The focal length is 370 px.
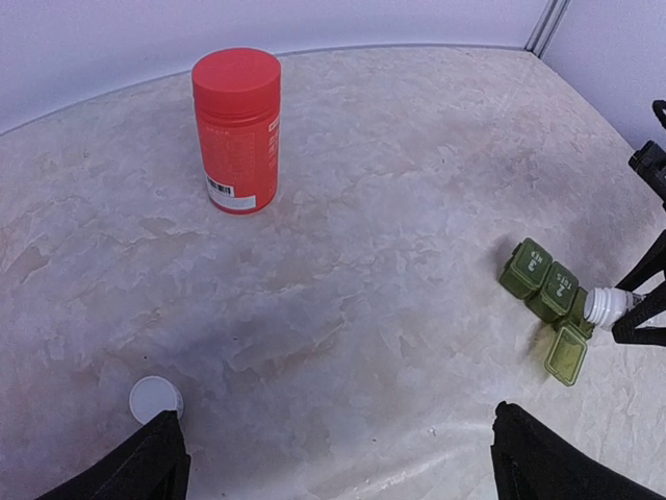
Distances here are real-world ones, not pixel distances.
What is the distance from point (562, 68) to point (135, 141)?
753mm

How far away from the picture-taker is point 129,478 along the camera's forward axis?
0.064 m

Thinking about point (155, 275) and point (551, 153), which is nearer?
point (155, 275)

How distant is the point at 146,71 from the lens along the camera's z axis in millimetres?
358

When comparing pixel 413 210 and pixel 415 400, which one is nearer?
pixel 415 400

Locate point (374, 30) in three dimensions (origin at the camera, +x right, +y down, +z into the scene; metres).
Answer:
(0.057, -0.312, 0.458)

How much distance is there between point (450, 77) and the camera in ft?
1.389

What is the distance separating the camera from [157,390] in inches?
6.96

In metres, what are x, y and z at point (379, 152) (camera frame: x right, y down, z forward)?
(0.040, -0.087, 0.319)

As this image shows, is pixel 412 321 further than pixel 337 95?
No

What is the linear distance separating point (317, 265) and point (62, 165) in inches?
9.86

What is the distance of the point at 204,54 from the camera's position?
37.9 cm

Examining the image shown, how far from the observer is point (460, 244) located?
0.908 feet

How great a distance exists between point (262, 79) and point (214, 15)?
256 millimetres

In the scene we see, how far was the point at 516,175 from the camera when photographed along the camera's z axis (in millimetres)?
336

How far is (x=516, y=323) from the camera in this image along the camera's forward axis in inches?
9.64

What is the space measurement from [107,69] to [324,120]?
0.860 feet
